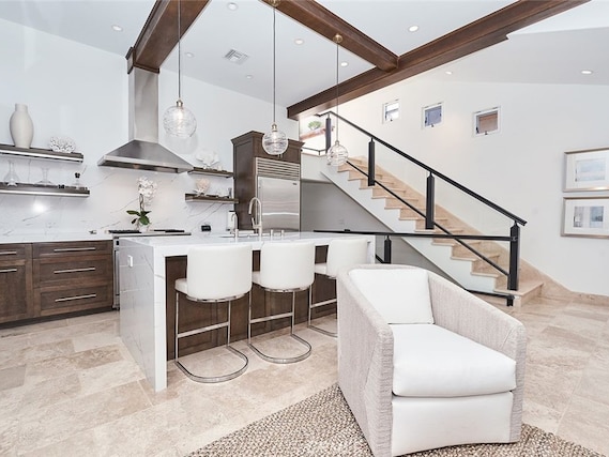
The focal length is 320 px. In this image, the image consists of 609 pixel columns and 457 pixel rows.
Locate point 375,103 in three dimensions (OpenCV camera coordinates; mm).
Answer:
(1693, -3014, 7674)

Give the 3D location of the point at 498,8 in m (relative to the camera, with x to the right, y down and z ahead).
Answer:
(1.97, -2.24, 3.27)

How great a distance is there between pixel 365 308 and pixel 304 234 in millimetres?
2443

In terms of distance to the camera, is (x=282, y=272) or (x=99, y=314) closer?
(x=282, y=272)

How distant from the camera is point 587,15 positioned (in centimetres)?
311

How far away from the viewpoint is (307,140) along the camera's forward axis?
23.5 feet

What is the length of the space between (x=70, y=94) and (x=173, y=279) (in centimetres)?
319

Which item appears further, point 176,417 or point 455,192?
point 455,192

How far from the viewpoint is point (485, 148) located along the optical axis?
18.6ft

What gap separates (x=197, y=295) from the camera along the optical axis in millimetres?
2230

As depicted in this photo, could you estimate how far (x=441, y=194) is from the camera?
16.8 feet

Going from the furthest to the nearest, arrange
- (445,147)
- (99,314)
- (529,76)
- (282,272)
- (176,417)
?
1. (445,147)
2. (529,76)
3. (99,314)
4. (282,272)
5. (176,417)

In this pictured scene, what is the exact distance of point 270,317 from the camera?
10.3 feet

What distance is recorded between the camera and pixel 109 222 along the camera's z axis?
427 centimetres

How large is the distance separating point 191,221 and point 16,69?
107 inches

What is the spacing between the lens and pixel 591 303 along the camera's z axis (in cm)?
452

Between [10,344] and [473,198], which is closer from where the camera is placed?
[10,344]

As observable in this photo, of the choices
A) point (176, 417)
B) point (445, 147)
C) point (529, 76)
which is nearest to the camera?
point (176, 417)

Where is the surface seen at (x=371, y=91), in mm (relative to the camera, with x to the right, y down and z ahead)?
(1071, -2186, 5088)

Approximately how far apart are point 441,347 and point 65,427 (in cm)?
206

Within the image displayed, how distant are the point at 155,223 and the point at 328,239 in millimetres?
2789

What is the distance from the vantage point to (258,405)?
1.95m

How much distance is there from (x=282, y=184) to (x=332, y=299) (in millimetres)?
2562
